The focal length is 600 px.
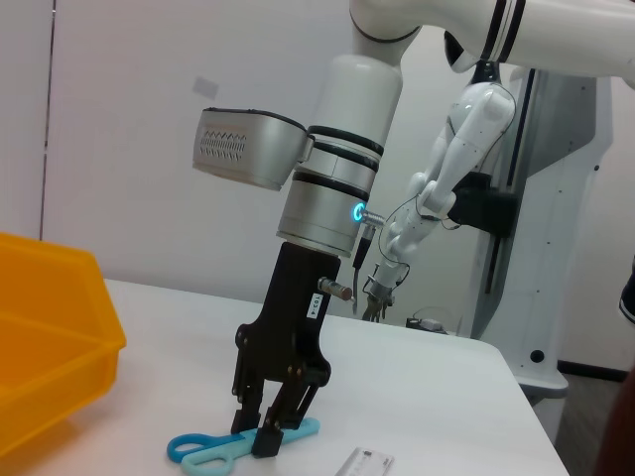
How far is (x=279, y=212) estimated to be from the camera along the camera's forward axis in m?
0.787

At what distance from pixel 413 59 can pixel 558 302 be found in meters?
1.152

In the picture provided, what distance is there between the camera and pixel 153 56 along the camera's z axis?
0.764 metres

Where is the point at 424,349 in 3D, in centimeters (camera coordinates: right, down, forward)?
(12.9, 12.4, 68.9)

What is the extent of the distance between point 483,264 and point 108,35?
1530 mm

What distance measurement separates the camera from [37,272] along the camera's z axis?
0.451m

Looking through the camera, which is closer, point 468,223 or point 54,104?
point 54,104

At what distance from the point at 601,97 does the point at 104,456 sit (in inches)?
72.88

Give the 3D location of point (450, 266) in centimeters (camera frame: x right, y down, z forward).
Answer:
(61.9, 11.4, 267.9)

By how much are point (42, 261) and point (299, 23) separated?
447 mm

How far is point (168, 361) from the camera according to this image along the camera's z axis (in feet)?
1.861

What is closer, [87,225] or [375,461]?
[375,461]

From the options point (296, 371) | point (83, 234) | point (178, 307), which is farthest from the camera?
point (83, 234)

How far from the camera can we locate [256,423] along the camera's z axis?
1.481 feet

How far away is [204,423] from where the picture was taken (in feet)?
1.523

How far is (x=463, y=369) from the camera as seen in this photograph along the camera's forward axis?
0.647 metres

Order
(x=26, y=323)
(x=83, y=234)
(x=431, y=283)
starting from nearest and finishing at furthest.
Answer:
(x=26, y=323) < (x=83, y=234) < (x=431, y=283)

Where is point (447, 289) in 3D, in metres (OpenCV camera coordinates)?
(0.610, 0.216, 2.698)

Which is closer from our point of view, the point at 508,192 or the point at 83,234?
the point at 83,234

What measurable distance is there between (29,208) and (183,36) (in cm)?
29.8

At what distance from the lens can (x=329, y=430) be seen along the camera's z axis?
478 millimetres

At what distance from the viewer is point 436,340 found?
2.383 feet

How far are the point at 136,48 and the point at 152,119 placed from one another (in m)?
0.089
